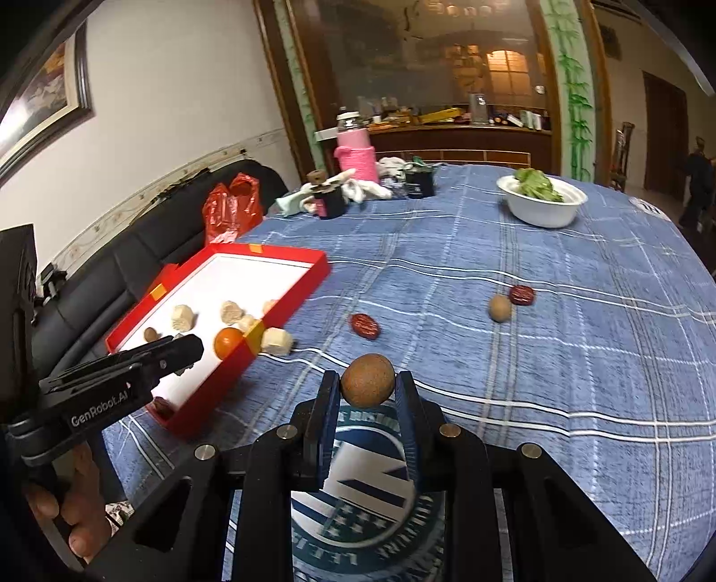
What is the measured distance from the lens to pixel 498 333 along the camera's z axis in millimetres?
216

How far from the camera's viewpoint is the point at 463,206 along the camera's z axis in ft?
1.367

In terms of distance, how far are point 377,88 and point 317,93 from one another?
0.339 m

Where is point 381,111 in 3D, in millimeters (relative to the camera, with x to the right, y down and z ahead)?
(86, -1062, 1213)

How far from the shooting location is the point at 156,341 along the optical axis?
0.472 feet

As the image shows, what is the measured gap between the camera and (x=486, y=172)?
541mm

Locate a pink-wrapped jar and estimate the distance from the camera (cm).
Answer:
[355,154], 51.4 cm

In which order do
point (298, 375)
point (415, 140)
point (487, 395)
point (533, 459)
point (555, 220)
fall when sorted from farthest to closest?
point (415, 140), point (555, 220), point (298, 375), point (487, 395), point (533, 459)

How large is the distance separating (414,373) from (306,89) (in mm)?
1652

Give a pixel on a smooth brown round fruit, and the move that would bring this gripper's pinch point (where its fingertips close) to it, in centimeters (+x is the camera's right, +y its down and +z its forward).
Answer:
(367, 381), offset (0.0, -0.4, -1.0)

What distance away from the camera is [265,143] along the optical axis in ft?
5.041

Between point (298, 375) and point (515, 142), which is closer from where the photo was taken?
point (298, 375)

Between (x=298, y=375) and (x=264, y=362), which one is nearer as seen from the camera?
(x=298, y=375)

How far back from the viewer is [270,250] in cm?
37.1

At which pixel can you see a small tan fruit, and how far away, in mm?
[499, 308], 219 mm

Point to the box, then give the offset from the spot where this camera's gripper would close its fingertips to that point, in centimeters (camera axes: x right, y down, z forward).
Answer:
(293, 291), offset (-7.7, -5.4, 15.5)

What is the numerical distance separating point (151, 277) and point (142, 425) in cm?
102.2

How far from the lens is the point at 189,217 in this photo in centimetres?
108.0

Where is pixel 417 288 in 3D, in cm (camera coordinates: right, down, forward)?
(5.3, -2.0, 28.2)

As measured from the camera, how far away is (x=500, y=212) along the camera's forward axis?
1.273ft

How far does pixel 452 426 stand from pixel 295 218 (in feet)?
1.704
